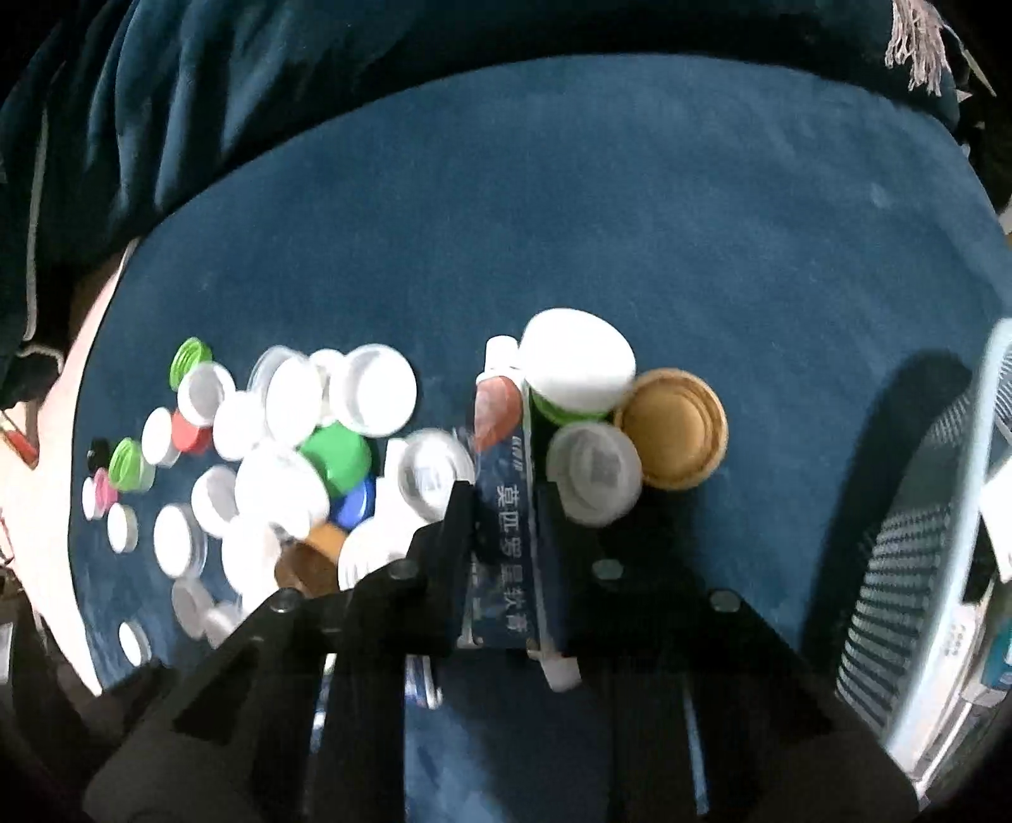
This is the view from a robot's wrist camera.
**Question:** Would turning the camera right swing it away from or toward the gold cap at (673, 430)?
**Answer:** toward

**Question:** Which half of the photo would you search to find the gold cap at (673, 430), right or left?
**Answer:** right

